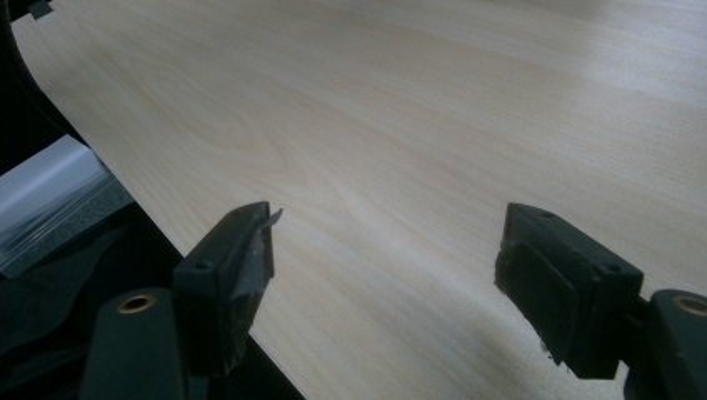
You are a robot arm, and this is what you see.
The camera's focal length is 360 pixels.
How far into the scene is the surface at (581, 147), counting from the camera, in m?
~0.155 m.
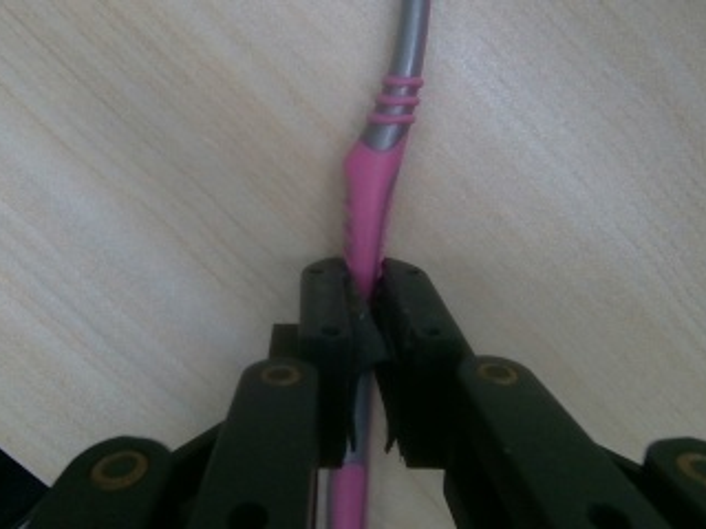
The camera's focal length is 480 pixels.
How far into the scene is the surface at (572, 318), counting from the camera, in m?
~0.115 m.
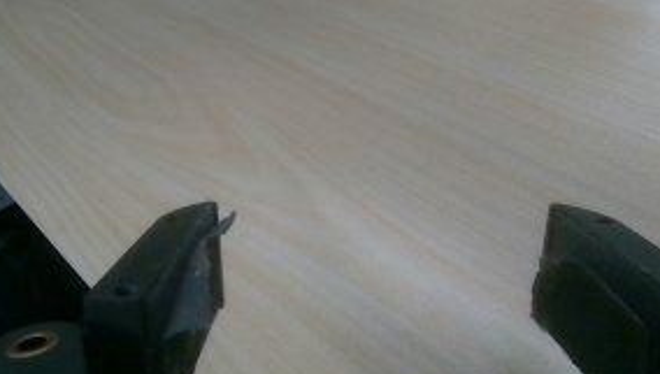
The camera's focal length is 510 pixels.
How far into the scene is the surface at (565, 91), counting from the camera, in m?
~0.164 m.
